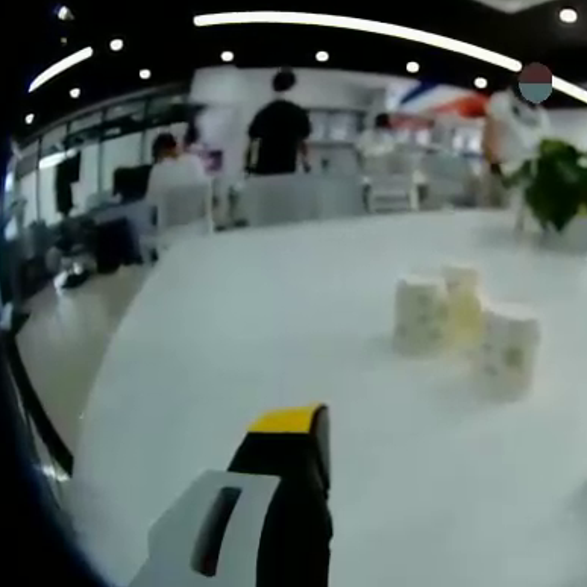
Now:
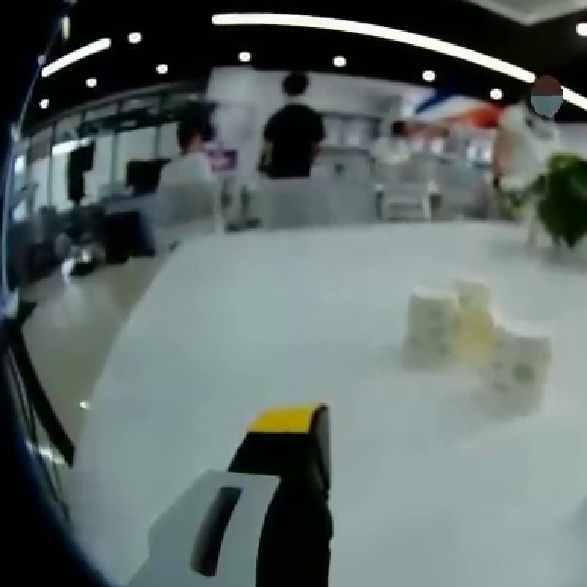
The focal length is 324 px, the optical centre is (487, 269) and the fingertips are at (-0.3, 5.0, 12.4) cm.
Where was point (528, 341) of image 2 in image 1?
[517, 323]
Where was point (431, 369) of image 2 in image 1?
[421, 356]
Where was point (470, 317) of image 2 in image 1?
[458, 303]
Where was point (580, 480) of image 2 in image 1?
[574, 465]
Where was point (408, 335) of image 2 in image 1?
[398, 324]
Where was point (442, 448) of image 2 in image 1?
[435, 436]
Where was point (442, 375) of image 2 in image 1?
[432, 361]
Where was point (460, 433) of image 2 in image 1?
[453, 420]
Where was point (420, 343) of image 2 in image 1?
[410, 331]
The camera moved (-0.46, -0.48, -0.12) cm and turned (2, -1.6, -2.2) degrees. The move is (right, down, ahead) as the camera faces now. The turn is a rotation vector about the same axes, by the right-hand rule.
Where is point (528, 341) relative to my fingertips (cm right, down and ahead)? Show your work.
Match in image 1: (517, 323)
Lens distortion: small
Corrected for the turn = (517, 323) rotated by (-2, 1.6, 2.2) degrees = (524, 336)
Disparity in y = 336 − 341 = -5 px, too small to triangulate
Estimated depth ≈ 27.8 cm
Right of the camera = (x − centre x) × depth ÷ focal length = (528 − 487) × 27.8 ÷ 324 = 3.5 cm
Down from the camera = (y − centre y) × depth ÷ focal length = (341 − 269) × 27.8 ÷ 324 = 6.2 cm
From the fingertips = (right, down, depth) − fingertips = (3.5, 6.2, 27.8) − (-0.3, 5.0, 12.4) = (3.8, 1.2, 15.4) cm
If I closed now, would that point be between the fingertips? no
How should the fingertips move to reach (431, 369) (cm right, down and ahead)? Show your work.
Match in image 1: (421, 356)
Lens distortion: small
Corrected for the turn = (421, 356) rotated by (-2, 1.6, 2.2) degrees = (426, 365)
Disparity in x = 426 − 431 = -5 px, too small to triangulate
Estimated depth ≈ 34.5 cm
Right of the camera ≈ -6.2 cm
Down from the camera ≈ 11.1 cm
From the fingertips = (right, down, depth) − fingertips = (-6.2, 11.1, 34.5) − (-0.3, 5.0, 12.4) = (-5.9, 6.1, 22.1) cm
If I closed now, would that point be between the fingertips? no
